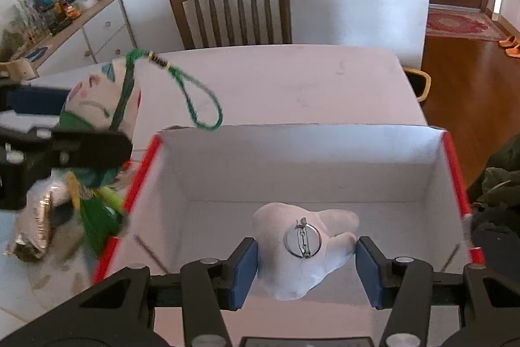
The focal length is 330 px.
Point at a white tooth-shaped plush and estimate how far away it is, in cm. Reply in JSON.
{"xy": [286, 275], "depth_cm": 13.5}
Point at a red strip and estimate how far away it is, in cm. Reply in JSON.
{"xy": [155, 141], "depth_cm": 30.1}
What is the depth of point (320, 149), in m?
0.31
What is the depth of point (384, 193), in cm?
34.6
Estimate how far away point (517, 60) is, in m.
1.99
